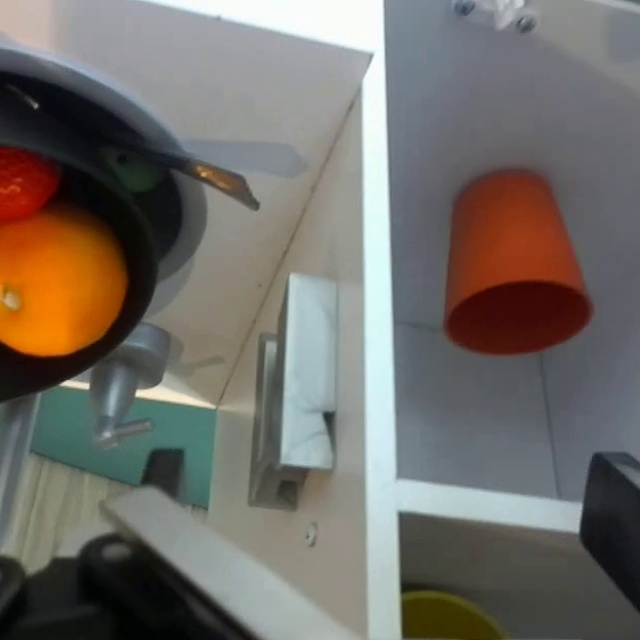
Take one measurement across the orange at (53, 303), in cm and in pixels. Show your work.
Actual size ≈ 6.5 cm
Opposite edges: (29, 217), (67, 353)
Size in pixels = √((67 - 29)² + (353 - 217)²) = 141 px
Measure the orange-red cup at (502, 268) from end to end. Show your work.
Actual size ≈ 10.4 cm
Opposite edges: (474, 180), (530, 353)
Size in pixels = √((530 - 474)² + (353 - 180)²) = 182 px
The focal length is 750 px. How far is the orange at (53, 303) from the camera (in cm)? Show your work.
Distance from the camera = focal length × actual size / size in pixels = 750 × 6.5 / 141 = 34.6 cm
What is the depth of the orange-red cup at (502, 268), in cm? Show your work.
Distance from the camera = focal length × actual size / size in pixels = 750 × 10.4 / 182 = 42.9 cm
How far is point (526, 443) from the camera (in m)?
0.546
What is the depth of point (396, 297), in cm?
53.5
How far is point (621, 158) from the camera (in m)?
0.410
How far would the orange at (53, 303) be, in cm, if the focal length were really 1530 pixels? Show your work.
Distance from the camera = focal length × actual size / size in pixels = 1530 × 6.5 / 141 = 70.5 cm
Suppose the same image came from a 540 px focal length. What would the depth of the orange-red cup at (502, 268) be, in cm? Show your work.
Distance from the camera = focal length × actual size / size in pixels = 540 × 10.4 / 182 = 30.9 cm
